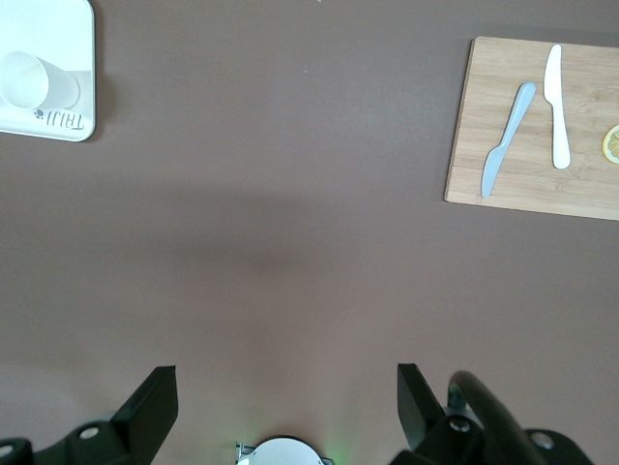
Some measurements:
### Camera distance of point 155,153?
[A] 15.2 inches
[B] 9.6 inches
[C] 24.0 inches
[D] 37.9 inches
C

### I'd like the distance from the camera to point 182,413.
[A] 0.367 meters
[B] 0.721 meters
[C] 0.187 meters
B

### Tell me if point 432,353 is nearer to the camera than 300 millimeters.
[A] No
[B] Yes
A

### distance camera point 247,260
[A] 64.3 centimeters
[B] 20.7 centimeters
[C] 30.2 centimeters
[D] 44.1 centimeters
A

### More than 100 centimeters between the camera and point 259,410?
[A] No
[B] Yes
A

